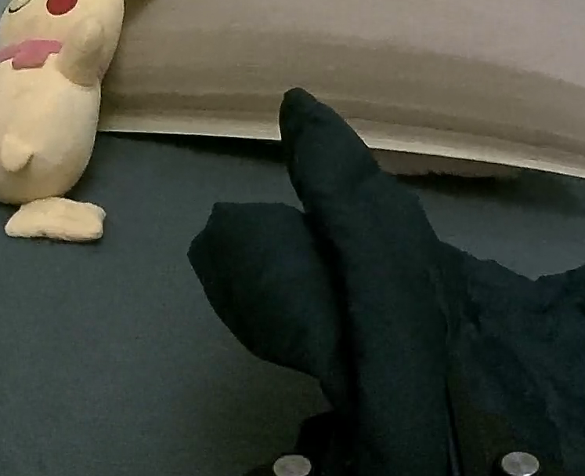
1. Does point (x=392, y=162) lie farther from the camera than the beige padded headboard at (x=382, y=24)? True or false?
True
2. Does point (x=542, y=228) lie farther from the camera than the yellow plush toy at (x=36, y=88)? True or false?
True
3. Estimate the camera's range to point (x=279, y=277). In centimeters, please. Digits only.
11.5
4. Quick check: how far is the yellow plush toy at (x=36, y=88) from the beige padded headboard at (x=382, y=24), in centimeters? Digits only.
45.8
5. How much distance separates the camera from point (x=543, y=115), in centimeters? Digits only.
67.9
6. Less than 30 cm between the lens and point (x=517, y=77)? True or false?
False
